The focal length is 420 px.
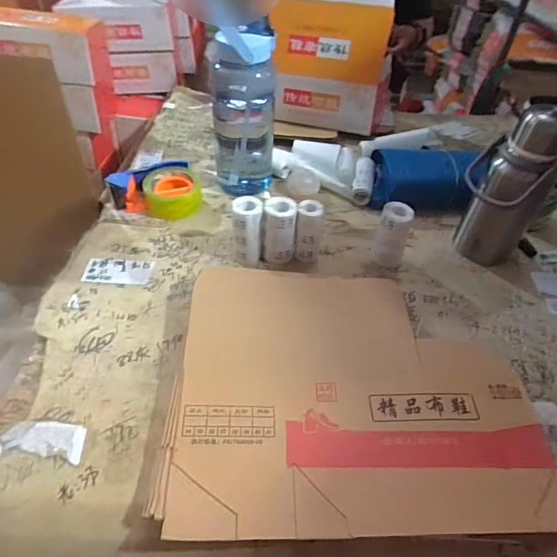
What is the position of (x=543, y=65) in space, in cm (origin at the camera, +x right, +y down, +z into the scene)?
(83.1, -66.7, 133.5)

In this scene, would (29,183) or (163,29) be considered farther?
(163,29)

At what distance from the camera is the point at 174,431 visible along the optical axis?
18.18 inches

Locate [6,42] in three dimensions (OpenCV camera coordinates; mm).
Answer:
(-599, -520, 950)

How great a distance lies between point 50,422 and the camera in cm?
48.8

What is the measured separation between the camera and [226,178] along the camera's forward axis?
845mm

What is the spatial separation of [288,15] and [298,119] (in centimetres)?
21.8

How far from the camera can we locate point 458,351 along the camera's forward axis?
60.2cm

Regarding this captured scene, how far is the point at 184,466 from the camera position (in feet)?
1.436

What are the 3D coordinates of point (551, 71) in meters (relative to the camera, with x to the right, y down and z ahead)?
(0.815, -0.616, 1.271)

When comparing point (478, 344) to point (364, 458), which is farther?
point (478, 344)

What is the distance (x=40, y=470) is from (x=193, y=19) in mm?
1383

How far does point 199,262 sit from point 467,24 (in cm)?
248.6

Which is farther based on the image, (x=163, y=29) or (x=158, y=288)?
(x=163, y=29)

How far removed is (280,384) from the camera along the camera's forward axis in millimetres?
519

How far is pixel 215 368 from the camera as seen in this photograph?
518mm

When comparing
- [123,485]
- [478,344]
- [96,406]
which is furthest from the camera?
[478,344]

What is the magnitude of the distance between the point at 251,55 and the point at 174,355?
1.531 feet

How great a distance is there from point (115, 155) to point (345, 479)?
115.0 cm

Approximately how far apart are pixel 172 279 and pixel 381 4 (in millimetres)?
745

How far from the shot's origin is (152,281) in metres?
0.661

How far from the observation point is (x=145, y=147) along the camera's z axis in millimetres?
989

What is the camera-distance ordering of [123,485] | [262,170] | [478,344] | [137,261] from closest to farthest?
[123,485], [478,344], [137,261], [262,170]
